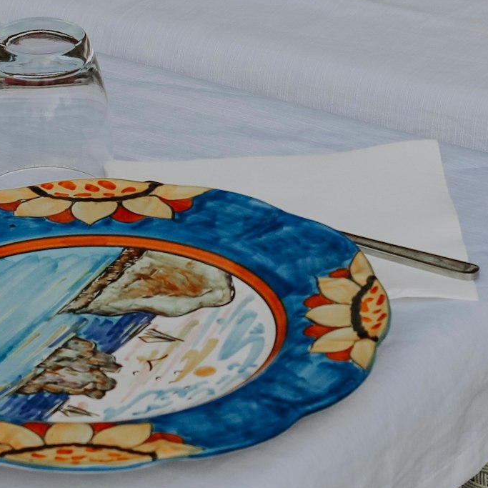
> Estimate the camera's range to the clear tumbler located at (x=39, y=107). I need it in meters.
Close to 1.214 meters.
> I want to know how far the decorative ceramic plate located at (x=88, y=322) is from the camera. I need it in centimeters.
112.4 centimeters or so.
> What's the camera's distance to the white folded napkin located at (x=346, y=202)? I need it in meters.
The white folded napkin located at (x=346, y=202) sits about 1.235 meters away.
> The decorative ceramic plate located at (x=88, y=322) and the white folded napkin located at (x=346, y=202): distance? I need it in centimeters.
approx 18.9 centimeters
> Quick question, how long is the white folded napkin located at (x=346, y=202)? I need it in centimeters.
I'd say 19.7 centimeters.
